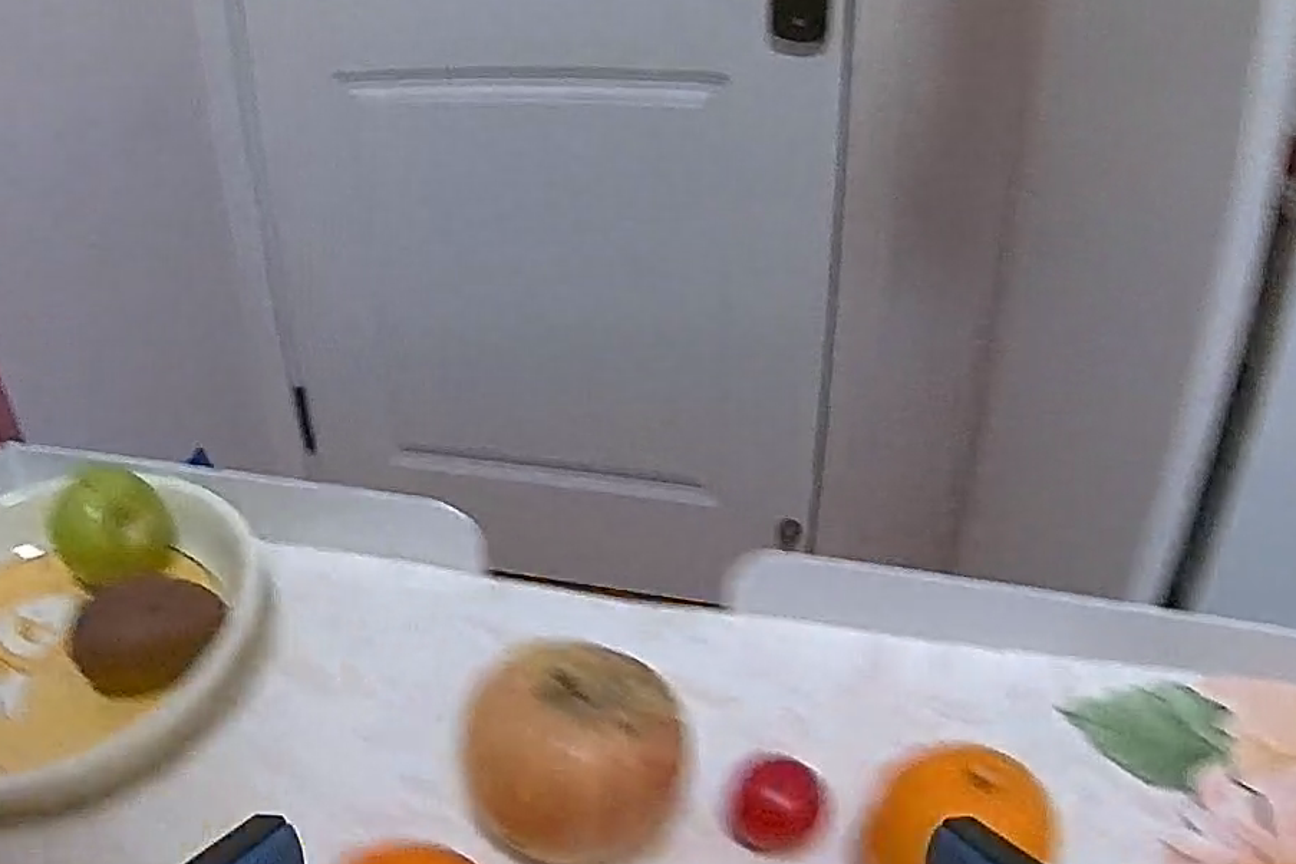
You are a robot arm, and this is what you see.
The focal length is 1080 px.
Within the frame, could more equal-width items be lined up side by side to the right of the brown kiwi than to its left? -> Yes.
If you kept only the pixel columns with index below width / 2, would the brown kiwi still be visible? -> Yes.
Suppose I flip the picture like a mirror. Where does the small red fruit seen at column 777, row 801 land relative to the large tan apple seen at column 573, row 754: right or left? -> Left.
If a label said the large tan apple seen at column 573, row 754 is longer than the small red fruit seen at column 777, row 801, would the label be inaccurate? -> No.
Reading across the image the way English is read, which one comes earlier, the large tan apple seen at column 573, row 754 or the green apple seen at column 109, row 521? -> The green apple.
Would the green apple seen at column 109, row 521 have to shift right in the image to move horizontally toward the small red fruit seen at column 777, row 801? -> Yes.
